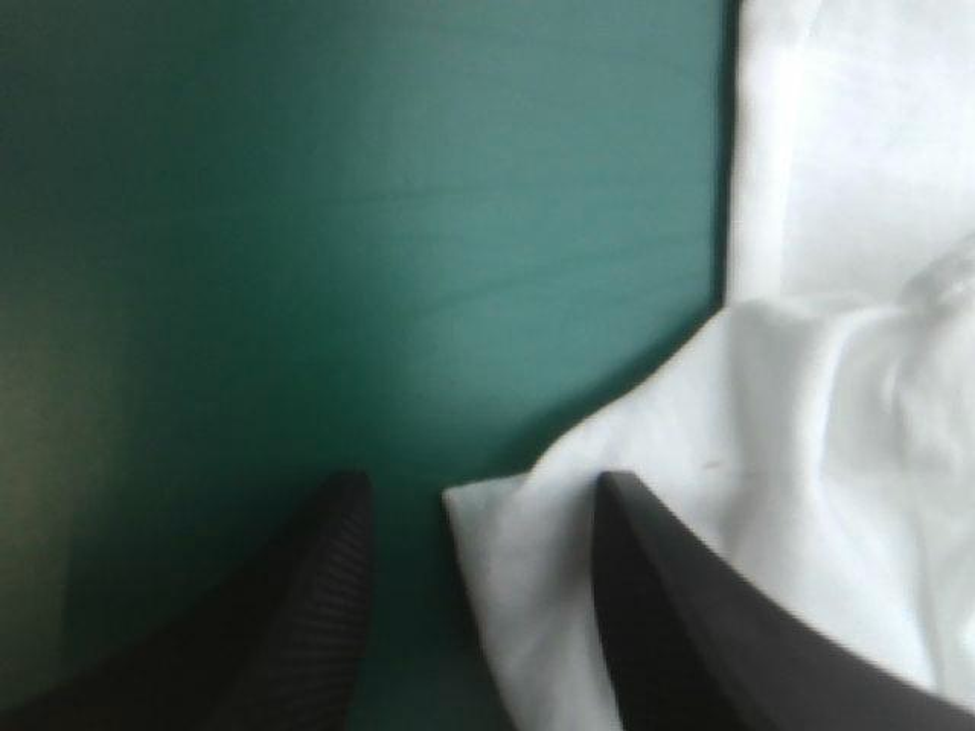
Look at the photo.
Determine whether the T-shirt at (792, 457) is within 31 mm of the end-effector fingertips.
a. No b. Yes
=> a. No
